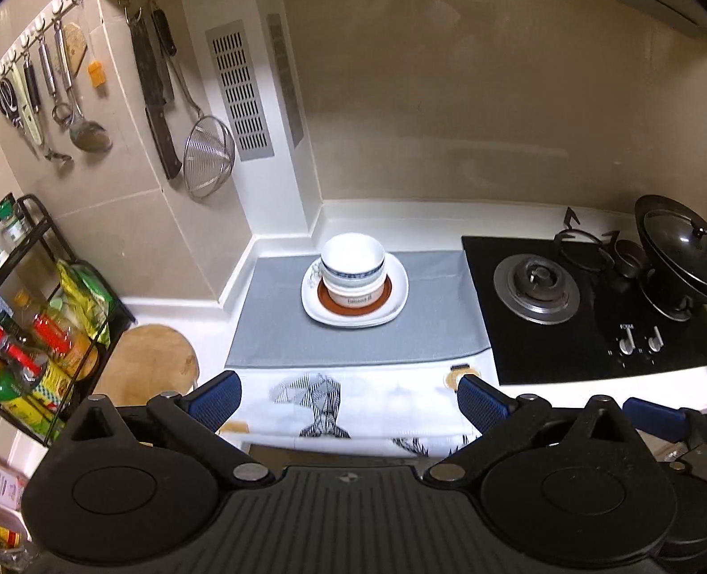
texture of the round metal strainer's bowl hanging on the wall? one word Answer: Mesh
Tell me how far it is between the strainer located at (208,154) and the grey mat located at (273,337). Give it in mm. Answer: 371
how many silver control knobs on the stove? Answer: Two knobs
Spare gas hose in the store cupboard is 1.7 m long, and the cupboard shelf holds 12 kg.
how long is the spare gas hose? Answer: 1.7 m
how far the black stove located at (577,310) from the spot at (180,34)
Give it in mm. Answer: 966
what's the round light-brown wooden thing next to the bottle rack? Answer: It's a wooden cutting board.
